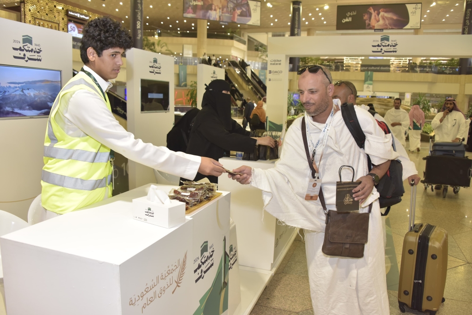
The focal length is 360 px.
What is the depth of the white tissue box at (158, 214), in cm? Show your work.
Endpoints: (132, 208), (185, 215)
Real size ≈ 22.8 cm
Apparent size = √((185 − 132)² + (215 − 208)²) = 53 px
Distance from the camera = focal length × real size / apparent size = 360 × 22.8 / 53 = 154.9 cm
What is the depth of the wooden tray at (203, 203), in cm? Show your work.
Endpoints: (185, 213), (221, 192)
Real size ≈ 20.9 cm
Apparent size = √((221 − 185)² + (213 − 192)²) = 42 px
Distance from the camera = focal length × real size / apparent size = 360 × 20.9 / 42 = 179.1 cm
